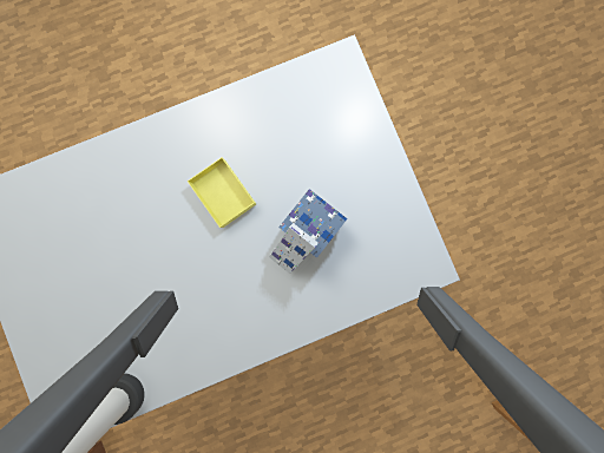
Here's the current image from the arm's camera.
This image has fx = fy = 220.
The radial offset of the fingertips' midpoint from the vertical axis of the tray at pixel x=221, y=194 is 0.198 m.
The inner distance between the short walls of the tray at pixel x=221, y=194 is 0.114 m.
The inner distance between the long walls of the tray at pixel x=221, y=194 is 0.084 m.
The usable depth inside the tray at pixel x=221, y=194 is 0.019 m.
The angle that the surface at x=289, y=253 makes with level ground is 47°.
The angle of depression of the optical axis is 88°.
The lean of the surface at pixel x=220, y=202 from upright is 90°.
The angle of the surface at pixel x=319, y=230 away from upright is 90°.
